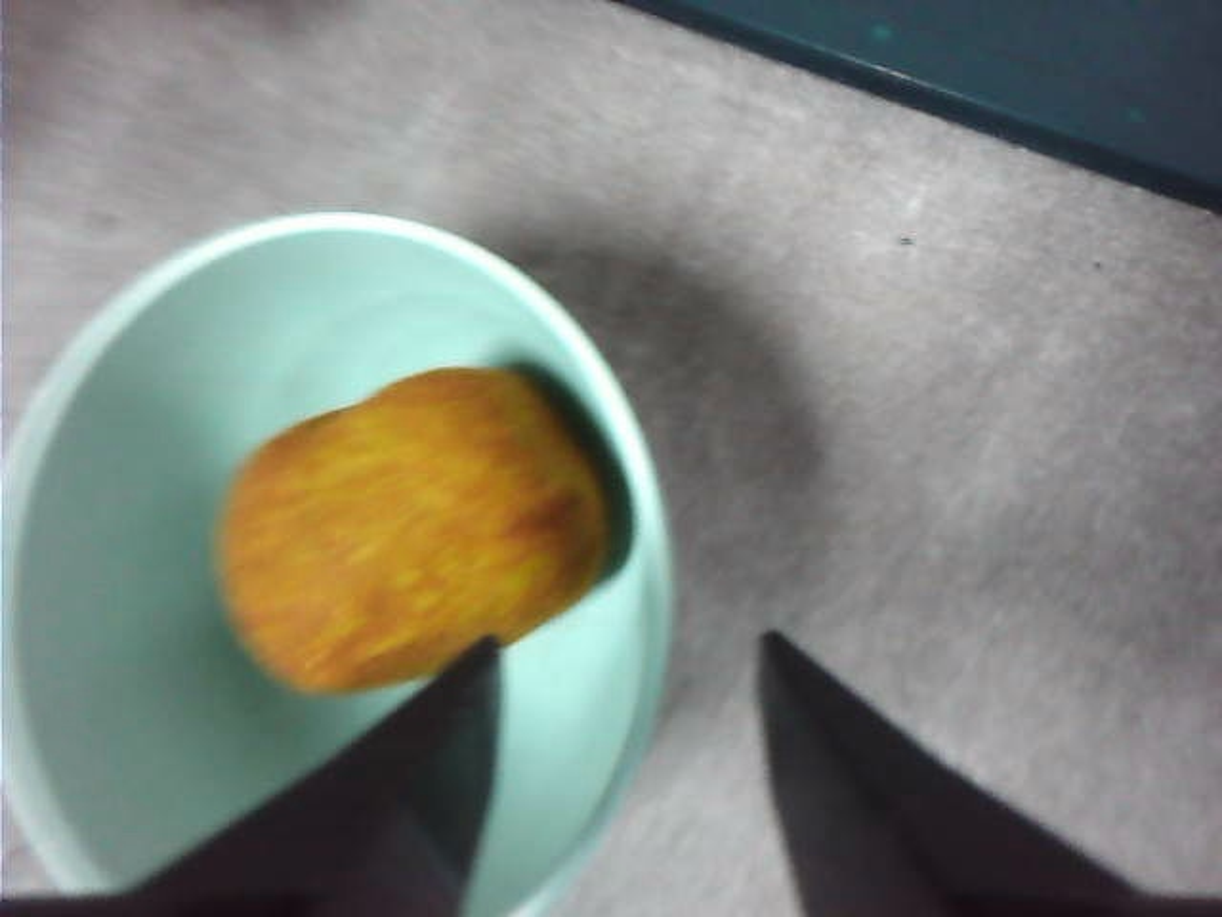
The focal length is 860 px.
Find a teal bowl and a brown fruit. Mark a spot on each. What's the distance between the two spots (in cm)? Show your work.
Teal bowl: at (115, 574), depth ≈ 15.7 cm
Brown fruit: at (413, 526), depth ≈ 14.2 cm
Gap across the image ≈ 5.8 cm
Depth gap = 15.7 - 14.2 = 1.5 cm
Straight-line distance = sqrt(gap across the image^2 + depth gap^2) = sqrt(5.8^2 + 1.5^2) = 6.0 cm
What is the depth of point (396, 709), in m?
0.099
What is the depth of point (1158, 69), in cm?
15.6
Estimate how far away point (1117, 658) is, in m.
0.153
